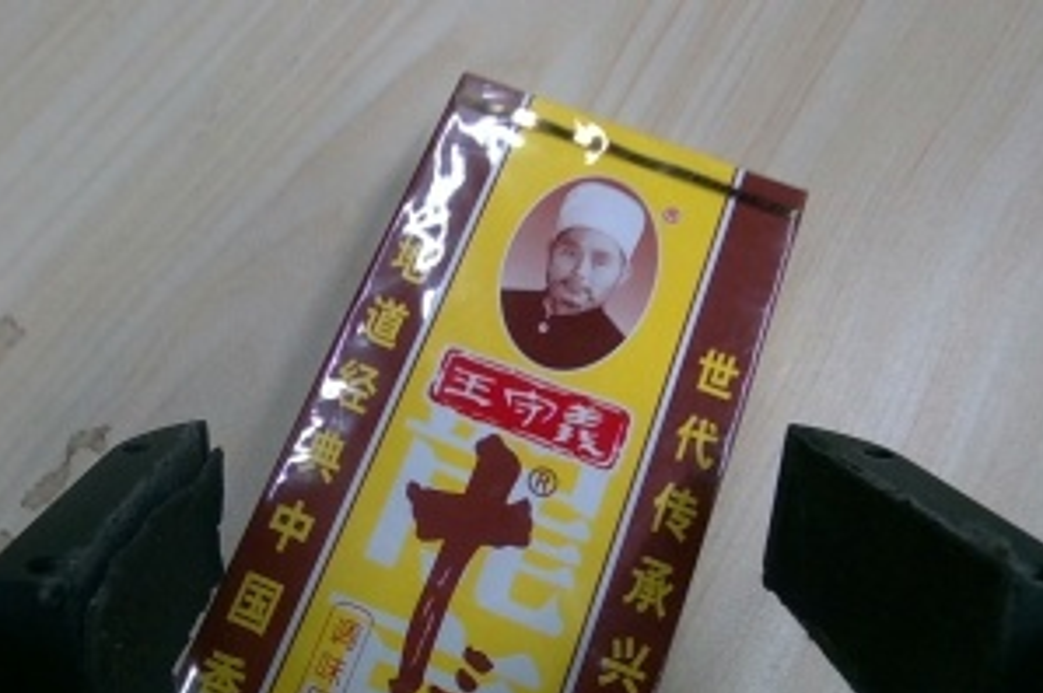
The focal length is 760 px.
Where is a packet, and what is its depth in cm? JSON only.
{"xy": [418, 670], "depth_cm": 10.4}
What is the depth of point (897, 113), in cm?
15.2
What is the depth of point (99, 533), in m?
0.069
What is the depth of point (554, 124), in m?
0.122
